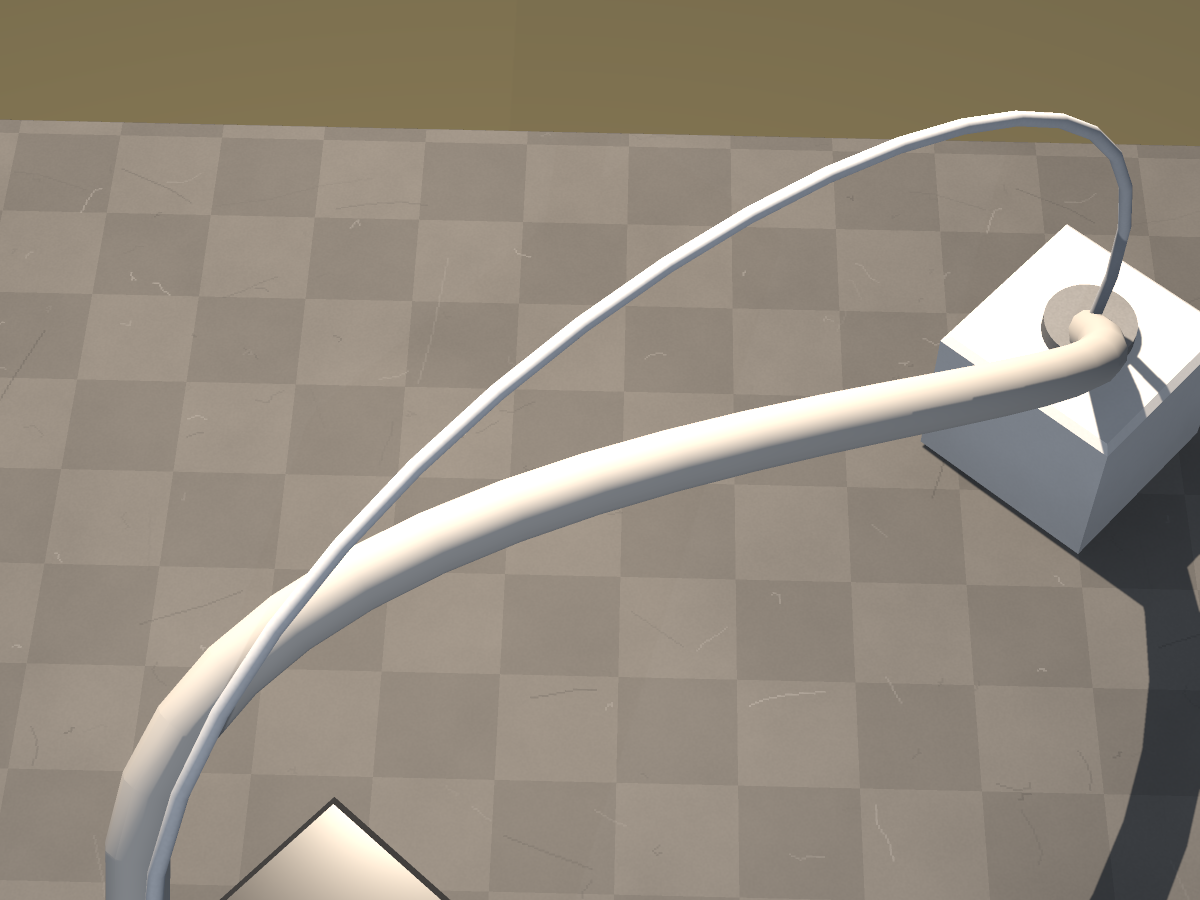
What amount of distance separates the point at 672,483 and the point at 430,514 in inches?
2.05

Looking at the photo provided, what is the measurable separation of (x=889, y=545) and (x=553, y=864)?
0.138 metres

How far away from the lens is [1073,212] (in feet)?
2.596

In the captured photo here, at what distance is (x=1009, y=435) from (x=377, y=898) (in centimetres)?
25.2

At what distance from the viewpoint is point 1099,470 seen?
0.682 metres

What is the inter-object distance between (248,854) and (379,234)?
0.703 feet

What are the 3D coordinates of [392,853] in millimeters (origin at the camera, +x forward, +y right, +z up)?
(544, -45, -88)

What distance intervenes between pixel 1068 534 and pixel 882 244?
12.2cm

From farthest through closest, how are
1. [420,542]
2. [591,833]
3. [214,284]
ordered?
[214,284], [591,833], [420,542]

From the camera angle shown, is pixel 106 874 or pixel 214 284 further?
pixel 214 284

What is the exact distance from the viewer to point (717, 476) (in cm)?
51.6

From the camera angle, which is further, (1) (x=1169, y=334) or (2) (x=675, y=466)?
(1) (x=1169, y=334)

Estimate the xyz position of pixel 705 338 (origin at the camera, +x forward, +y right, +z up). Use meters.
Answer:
(0.761, 0.032, 0.034)

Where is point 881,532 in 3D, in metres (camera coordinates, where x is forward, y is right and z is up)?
(0.721, 0.081, -0.024)

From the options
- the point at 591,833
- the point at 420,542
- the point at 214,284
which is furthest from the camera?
the point at 214,284

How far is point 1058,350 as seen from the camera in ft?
1.975

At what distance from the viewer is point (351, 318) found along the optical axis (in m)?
0.764

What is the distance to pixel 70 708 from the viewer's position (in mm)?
685

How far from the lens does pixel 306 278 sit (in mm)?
773

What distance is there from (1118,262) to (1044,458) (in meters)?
0.063

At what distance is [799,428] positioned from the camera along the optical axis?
525 millimetres

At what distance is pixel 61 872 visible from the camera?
657 mm

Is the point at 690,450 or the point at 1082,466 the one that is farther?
the point at 1082,466
